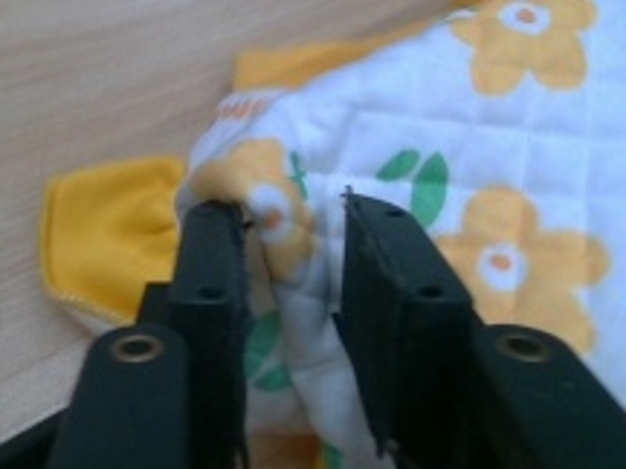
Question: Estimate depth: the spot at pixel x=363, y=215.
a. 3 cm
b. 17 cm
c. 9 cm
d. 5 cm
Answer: c

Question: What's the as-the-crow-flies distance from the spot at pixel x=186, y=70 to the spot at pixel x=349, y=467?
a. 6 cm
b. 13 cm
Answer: b

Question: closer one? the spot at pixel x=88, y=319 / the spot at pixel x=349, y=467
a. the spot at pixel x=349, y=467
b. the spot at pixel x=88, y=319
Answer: a

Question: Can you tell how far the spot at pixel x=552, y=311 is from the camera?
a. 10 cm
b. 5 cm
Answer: a

